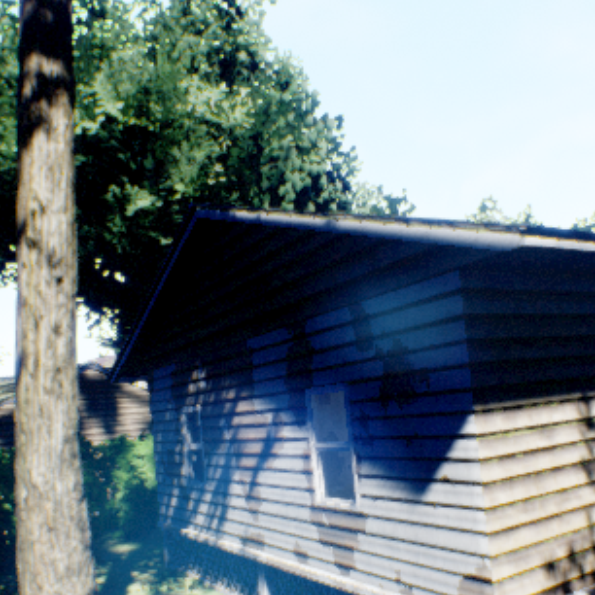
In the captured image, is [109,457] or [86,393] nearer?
[109,457]

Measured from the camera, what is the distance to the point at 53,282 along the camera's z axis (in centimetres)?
666

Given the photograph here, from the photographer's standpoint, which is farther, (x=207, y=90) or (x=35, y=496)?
(x=207, y=90)

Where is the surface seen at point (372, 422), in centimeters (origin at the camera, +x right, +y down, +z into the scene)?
(89, 150, 716)

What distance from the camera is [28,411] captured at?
251 inches

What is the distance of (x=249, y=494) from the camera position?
393 inches

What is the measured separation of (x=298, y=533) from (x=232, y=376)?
9.93 ft

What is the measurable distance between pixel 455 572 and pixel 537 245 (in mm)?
3375

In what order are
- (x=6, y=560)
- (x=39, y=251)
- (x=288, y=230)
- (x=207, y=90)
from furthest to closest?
(x=207, y=90) → (x=6, y=560) → (x=288, y=230) → (x=39, y=251)

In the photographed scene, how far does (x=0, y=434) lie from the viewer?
2146 cm

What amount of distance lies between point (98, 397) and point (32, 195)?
764 inches

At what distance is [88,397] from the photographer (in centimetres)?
2452

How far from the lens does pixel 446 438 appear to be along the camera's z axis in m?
6.08

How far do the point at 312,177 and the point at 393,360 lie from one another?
937 inches

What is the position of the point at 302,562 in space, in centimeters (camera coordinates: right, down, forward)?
(7, 383, 851)

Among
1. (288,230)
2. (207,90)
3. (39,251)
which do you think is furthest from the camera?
(207,90)

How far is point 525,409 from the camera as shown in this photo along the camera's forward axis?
6.13 meters

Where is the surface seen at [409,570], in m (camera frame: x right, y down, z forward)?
(1.25, 3.05, 6.51)

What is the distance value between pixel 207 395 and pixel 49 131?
19.1 feet

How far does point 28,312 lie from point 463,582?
518 cm

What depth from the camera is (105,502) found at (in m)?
18.2

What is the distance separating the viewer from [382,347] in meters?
7.03
